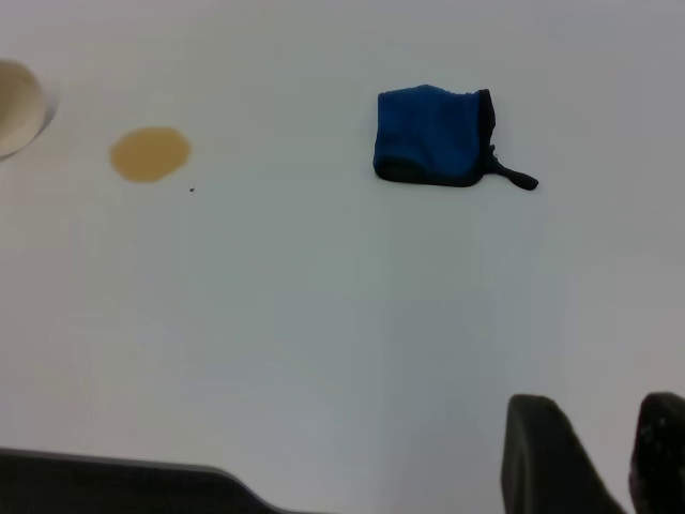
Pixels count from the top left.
the tea stain, width
I need it in inches. -> About 2.7 in.
